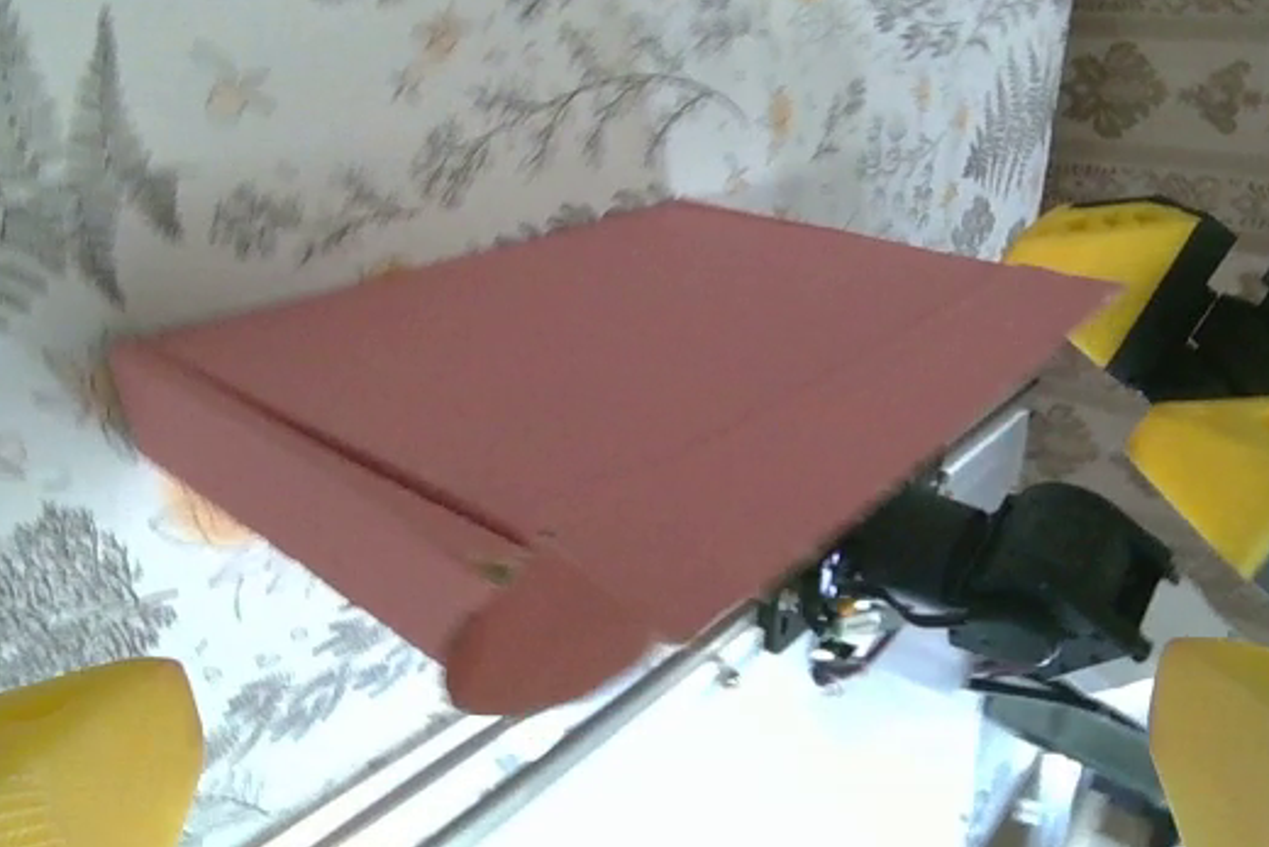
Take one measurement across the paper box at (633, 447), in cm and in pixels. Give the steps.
Actual size ≈ 17.8 cm
Edges: (269, 541), (1063, 337)
Apparent size = √((1063 - 269)² + (541 - 337)²) = 820 px
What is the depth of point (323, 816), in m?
0.286
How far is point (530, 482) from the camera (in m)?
0.146
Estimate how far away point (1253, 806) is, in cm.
7.8
